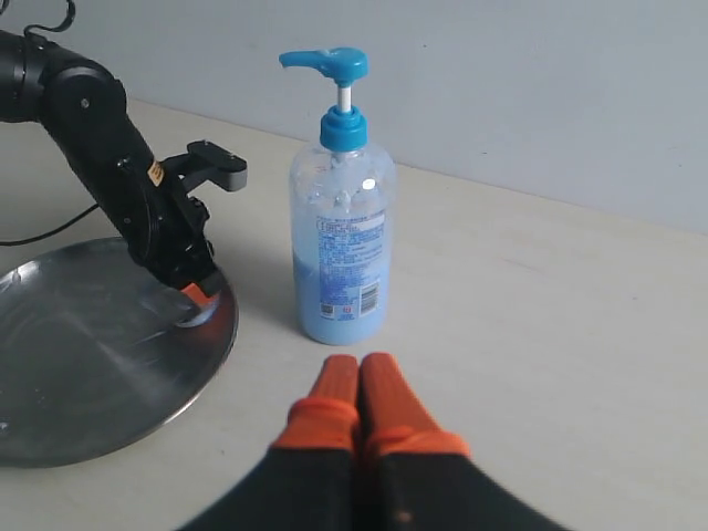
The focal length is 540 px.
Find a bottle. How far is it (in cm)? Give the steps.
Pixel: (343, 176)
Edge pixels: (290, 199), (394, 193)
Size in the image = sqrt((394 - 290)^2 + (199 - 193)^2) = 104 px
Physical size: about 8.2 cm
Distance from the camera = focal length * physical size / size in the image = 540 * 8.2 / 104 = 42.6 cm
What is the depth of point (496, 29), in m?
0.596
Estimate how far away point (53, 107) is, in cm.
36.3
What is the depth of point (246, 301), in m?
0.550
